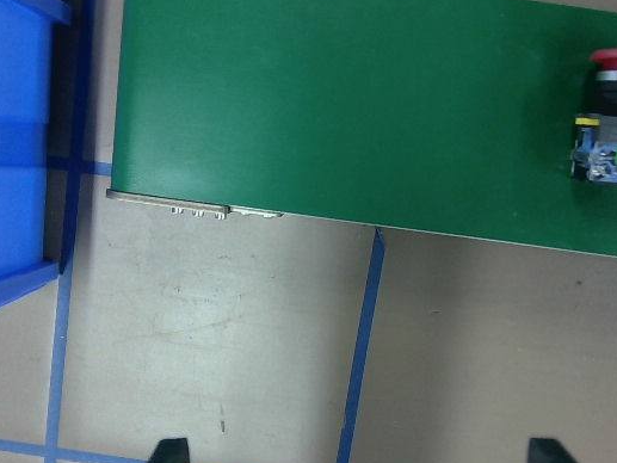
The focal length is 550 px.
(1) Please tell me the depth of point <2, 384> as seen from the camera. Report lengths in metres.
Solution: about 0.448 metres
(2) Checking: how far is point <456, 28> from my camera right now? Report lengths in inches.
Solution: about 13.5 inches
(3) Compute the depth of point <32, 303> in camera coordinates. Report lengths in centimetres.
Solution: about 44.0 centimetres
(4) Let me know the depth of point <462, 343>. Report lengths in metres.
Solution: about 0.436 metres
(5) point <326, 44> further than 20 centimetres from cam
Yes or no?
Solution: yes
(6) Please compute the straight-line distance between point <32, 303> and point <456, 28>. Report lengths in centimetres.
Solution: about 37.1 centimetres
